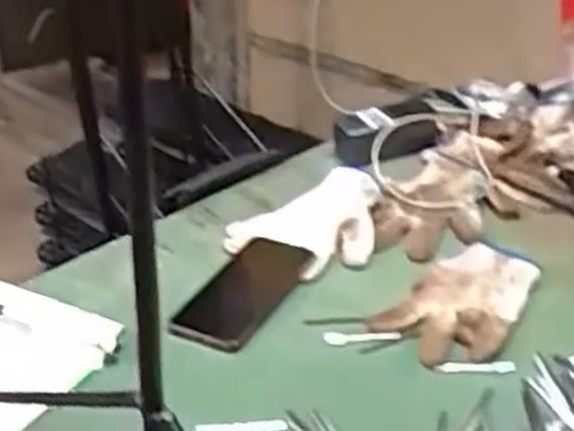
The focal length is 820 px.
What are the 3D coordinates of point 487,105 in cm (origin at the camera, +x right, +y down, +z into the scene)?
(27.4, -15.1, 111.3)

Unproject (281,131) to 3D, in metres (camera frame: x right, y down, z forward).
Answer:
(-0.011, -0.161, 1.587)

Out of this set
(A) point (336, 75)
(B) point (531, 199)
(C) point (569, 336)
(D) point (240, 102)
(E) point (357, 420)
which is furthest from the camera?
(D) point (240, 102)

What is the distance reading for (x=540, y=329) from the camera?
29.82 inches

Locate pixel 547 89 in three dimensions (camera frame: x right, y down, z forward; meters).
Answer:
(0.334, -0.161, 1.039)

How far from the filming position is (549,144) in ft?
3.249

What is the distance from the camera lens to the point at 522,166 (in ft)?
3.252

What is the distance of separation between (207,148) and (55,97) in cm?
103.6

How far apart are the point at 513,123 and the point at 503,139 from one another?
0.030 metres

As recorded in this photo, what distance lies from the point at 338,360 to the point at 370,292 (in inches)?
4.06

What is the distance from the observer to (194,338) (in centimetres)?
74.8

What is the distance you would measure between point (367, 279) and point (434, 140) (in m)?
0.299

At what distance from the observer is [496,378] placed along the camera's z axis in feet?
2.274

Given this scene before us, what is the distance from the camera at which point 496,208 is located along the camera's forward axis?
37.24 inches

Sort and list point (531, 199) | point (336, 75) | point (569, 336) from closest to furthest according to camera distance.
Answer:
1. point (569, 336)
2. point (531, 199)
3. point (336, 75)

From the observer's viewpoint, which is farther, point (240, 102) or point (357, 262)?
point (240, 102)

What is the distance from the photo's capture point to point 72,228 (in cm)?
164.4

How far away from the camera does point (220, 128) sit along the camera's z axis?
1.422 metres

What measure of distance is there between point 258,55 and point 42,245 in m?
0.672

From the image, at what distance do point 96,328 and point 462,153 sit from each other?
0.518 metres

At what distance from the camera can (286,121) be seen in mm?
1655

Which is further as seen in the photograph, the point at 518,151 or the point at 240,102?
the point at 240,102

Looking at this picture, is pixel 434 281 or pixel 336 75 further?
pixel 336 75
